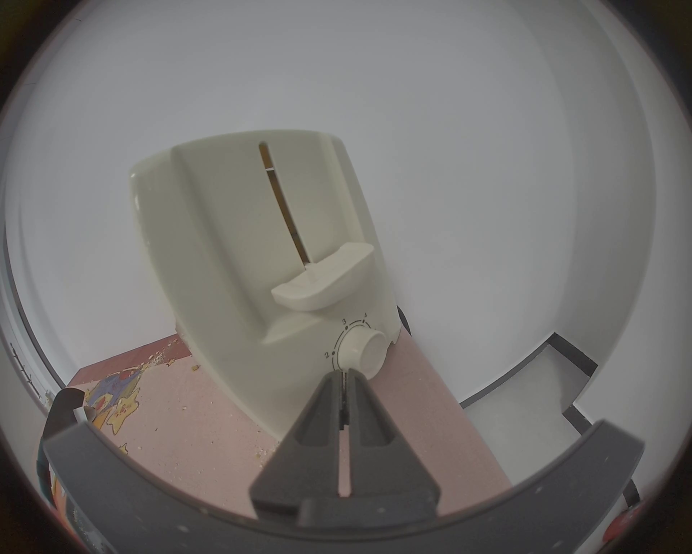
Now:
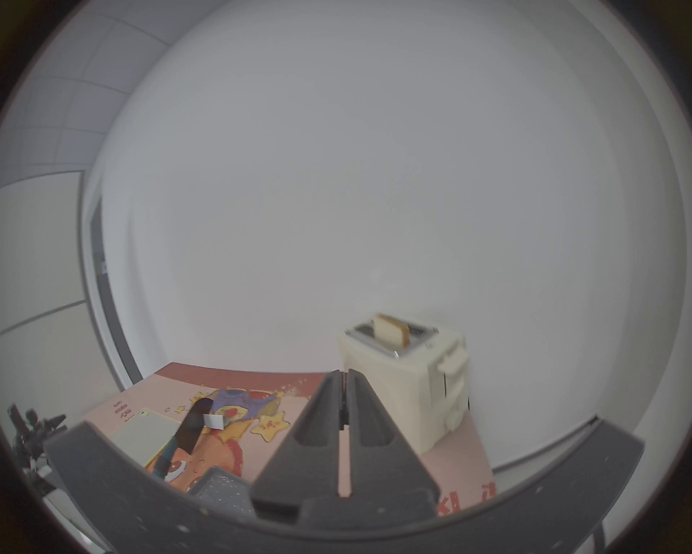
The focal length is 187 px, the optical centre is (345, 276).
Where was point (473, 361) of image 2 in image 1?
[400, 268]
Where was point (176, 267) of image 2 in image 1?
out of view
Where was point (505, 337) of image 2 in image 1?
[438, 227]
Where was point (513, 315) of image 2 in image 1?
[443, 194]
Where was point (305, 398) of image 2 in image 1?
[164, 365]
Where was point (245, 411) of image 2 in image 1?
[110, 398]
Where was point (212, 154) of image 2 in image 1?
out of view
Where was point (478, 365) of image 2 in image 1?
[408, 273]
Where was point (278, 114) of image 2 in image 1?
out of view
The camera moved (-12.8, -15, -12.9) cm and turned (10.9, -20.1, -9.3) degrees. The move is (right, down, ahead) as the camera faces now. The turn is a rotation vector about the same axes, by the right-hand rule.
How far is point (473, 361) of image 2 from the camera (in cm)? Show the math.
Same point in image 1: (400, 268)
Lens distortion: too large to triangulate
Estimated depth ≈ 39.4 cm
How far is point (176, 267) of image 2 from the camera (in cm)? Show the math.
Same point in image 1: out of view, so can't triangulate
Estimated depth ≈ 55.3 cm
